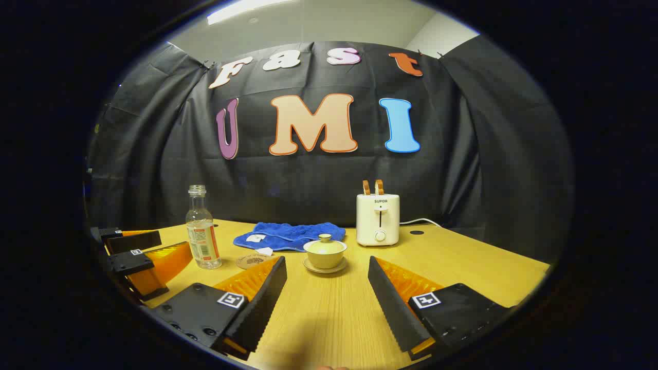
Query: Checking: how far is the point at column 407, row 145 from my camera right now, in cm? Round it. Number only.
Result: 63
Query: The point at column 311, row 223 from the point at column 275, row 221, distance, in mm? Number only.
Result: 175
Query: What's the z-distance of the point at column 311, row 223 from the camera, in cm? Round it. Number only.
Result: 72
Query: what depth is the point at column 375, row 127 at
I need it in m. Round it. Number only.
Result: 0.65
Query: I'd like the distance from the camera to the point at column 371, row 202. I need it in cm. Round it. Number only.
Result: 45
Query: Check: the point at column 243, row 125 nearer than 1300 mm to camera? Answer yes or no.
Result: yes
